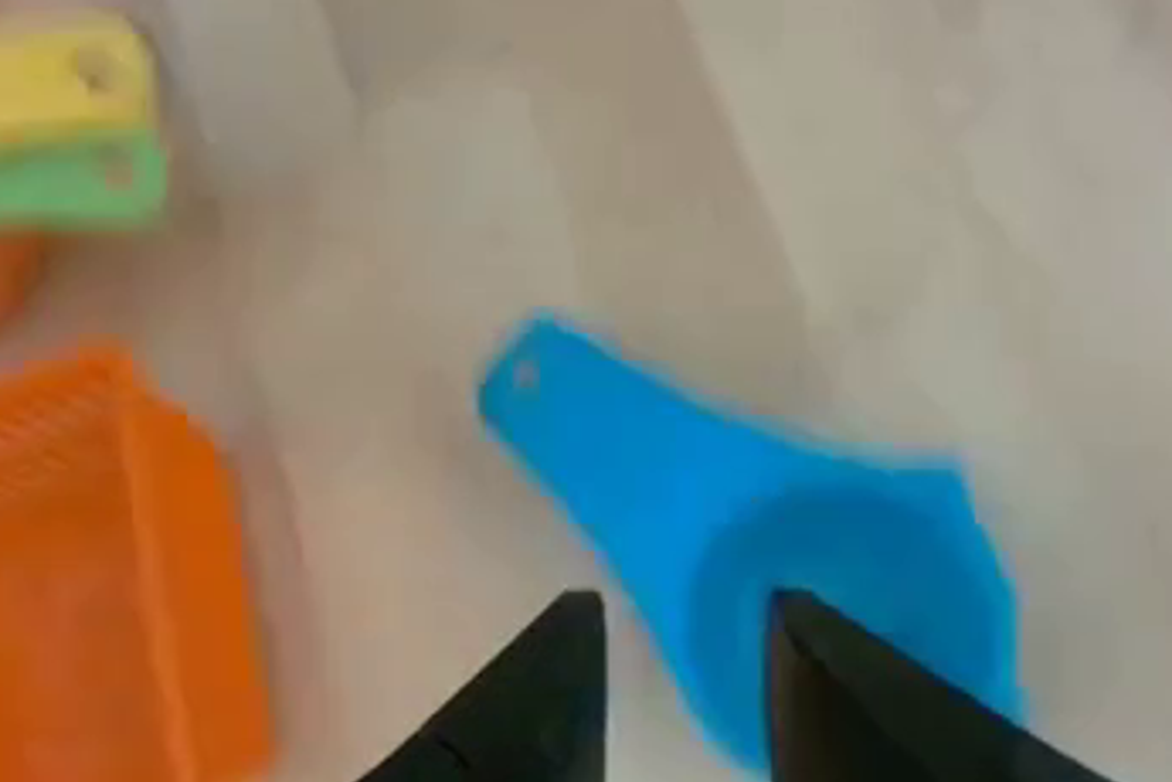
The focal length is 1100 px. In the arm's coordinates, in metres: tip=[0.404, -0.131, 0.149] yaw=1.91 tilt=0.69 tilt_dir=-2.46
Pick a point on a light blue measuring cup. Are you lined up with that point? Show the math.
Light blue measuring cup: pixel (728, 511)
Going straight down, the gripper lands at: (803, 709)
Offset right in the image ~ -0.010 m
Offset up in the image ~ 0.037 m
Image right, in the arm's axes = (cos(yaw), sin(yaw)) = (cos(1.91), sin(1.91)) = (-0.333, 0.943)
Image up, in the arm's axes = (-sin(yaw), cos(yaw)) = (-0.943, -0.333)
Move = offset right * image right + offset up * image up = -0.010 * (-0.333, 0.943) + 0.037 * (-0.943, -0.333) = (-0.032, -0.022) m
Goal = tip + move = (0.404, -0.131) + (-0.032, -0.022) = (0.372, -0.153) m
Length of the move = sqrt((-0.032)**2 + (-0.022)**2) = 0.039 m
Lined up (within 0.02 m)? 0.039 >= 0.02, so no
